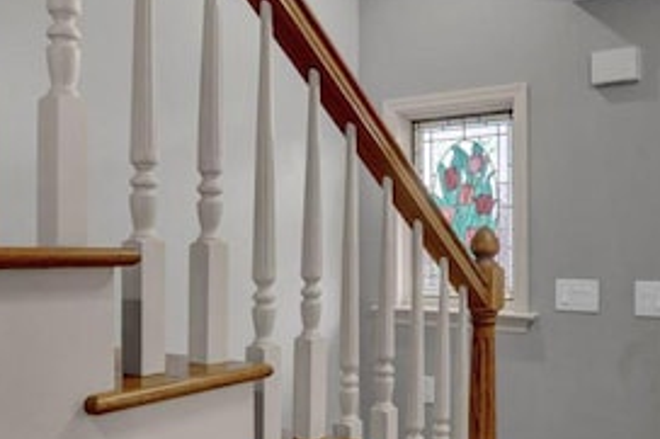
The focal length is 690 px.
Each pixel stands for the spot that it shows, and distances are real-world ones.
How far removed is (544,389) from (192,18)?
1972mm

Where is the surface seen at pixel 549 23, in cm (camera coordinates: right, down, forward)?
(91, -80, 286)

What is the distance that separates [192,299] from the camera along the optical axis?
1.06m

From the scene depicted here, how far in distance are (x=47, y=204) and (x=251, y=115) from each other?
206 centimetres

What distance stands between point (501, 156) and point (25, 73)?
6.19ft

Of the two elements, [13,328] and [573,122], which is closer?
[13,328]

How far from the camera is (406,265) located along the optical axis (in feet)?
10.7

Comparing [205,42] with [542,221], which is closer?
[205,42]

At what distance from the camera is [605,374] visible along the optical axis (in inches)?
103

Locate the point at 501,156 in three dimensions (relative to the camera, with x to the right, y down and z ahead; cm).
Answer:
(77, -27, 305)

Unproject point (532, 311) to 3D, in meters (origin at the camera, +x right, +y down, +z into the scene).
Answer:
(0.86, 0.39, 2.83)

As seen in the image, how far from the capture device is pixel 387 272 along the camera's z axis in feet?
4.65

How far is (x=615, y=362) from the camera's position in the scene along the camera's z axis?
2602 millimetres

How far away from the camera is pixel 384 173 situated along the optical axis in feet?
4.72

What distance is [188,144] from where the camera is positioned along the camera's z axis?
2504mm

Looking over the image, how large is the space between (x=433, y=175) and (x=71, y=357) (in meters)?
2.59

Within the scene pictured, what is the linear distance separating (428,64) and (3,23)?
181cm

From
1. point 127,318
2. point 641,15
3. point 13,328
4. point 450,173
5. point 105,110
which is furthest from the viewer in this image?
point 450,173

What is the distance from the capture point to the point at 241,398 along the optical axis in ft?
3.42

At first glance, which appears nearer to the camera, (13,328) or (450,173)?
(13,328)

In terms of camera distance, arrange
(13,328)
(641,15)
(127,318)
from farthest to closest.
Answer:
1. (641,15)
2. (127,318)
3. (13,328)

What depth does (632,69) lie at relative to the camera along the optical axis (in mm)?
2610

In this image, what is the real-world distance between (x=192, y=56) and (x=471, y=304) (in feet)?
4.56
